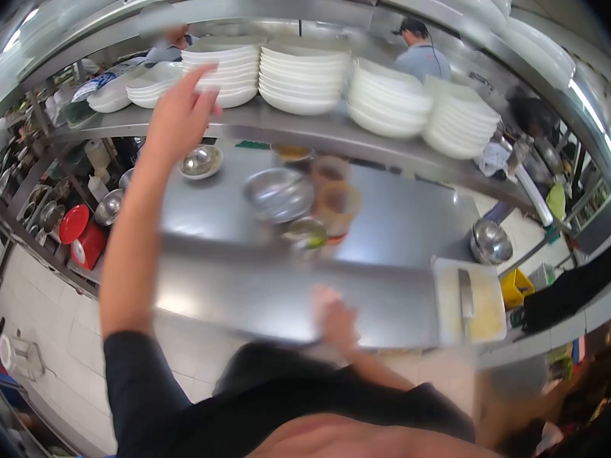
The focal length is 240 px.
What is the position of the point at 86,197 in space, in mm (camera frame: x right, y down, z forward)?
(-880, -127, 625)

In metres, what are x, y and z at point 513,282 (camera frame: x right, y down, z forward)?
(1.880, 0.478, 1.446)

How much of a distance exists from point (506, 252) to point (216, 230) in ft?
4.021

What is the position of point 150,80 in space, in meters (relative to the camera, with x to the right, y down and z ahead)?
(-0.341, -0.332, 0.358)

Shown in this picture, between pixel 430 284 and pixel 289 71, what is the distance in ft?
2.653

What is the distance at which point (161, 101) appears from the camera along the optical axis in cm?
19.3

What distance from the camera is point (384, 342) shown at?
62.5 centimetres

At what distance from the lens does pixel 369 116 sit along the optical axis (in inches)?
13.55

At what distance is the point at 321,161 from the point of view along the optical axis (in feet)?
2.816

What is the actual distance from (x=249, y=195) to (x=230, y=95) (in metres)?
0.498

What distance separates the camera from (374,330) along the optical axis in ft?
2.145

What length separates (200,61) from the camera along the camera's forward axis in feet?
0.899

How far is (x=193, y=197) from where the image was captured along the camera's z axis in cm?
85.5

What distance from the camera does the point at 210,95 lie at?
0.232 metres

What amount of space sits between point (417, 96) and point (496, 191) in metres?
0.345

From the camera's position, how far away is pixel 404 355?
1.125m
